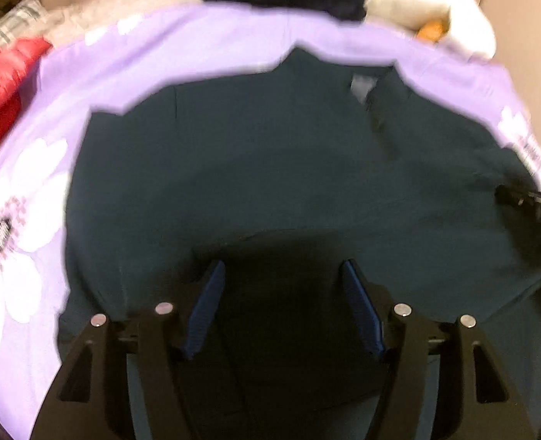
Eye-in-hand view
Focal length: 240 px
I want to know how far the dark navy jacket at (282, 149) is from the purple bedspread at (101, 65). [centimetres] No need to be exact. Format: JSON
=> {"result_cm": 34}
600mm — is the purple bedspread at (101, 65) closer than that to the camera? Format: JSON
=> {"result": true}
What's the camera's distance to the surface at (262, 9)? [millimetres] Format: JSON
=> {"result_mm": 271}
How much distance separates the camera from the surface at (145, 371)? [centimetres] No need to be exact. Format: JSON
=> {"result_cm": 5}
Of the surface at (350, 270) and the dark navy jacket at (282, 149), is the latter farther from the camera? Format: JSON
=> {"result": true}
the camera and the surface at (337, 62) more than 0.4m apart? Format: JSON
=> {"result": false}
